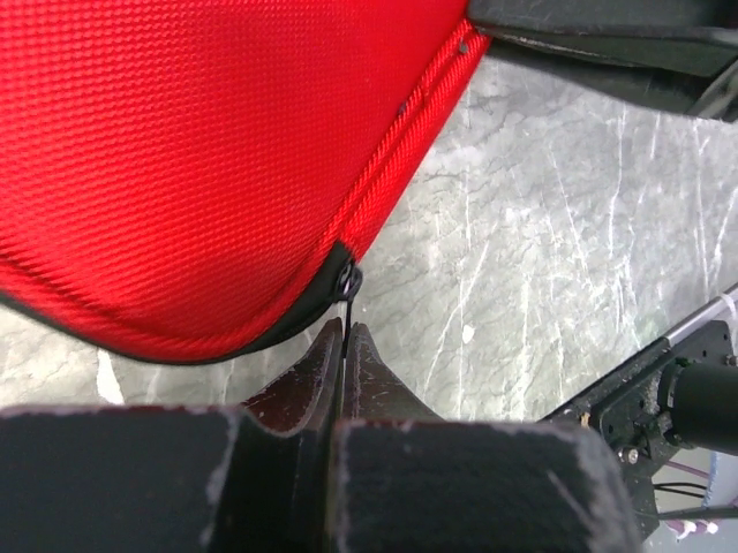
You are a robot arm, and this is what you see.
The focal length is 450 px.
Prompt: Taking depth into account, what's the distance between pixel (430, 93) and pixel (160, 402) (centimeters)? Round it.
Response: 15 cm

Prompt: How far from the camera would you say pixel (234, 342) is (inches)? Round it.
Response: 4 in

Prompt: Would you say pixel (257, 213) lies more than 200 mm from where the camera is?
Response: no

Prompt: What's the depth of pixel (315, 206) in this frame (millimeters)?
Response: 119 mm

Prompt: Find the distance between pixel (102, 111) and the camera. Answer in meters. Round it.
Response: 0.08 m

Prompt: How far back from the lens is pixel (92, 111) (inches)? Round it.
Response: 3 in

